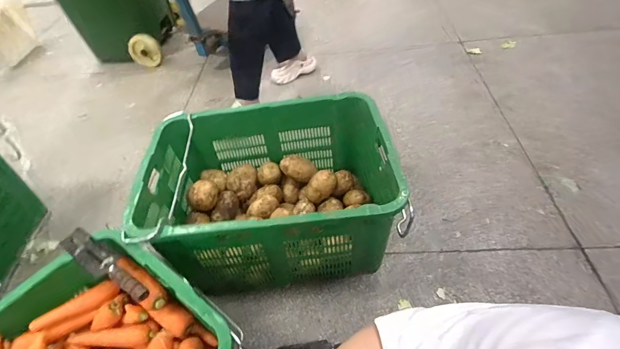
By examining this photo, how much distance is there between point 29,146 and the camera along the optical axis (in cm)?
170.6

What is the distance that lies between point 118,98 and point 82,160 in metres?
0.479

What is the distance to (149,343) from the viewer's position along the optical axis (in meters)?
0.758

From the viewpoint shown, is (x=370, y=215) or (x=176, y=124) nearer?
(x=370, y=215)

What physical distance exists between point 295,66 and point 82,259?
1.429 metres

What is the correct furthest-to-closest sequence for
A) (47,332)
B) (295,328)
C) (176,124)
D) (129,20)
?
(129,20) > (176,124) > (295,328) > (47,332)

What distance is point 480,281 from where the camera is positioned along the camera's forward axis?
1.024 meters

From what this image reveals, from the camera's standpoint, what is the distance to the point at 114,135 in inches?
69.21

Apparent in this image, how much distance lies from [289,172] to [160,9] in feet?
6.110

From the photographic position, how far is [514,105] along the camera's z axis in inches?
63.39

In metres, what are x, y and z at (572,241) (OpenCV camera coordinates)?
(0.823, 0.212, 1.088)

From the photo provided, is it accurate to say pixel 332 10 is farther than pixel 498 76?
Yes

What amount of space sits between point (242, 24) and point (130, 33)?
1216 mm

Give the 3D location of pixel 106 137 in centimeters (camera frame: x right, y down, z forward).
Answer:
(-103.3, -18.8, 175.3)

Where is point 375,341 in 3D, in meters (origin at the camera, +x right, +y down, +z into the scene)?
(0.069, 0.176, 0.366)

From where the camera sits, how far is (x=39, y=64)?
7.369ft

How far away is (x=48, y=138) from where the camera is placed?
1746mm

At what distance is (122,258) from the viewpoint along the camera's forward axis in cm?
79.1

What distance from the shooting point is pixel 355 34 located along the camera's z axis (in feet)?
7.372

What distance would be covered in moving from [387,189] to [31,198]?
1.325 m

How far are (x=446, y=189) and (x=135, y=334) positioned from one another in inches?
42.79

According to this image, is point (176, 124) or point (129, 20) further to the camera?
point (129, 20)

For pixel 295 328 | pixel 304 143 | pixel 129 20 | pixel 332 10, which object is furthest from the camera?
pixel 332 10
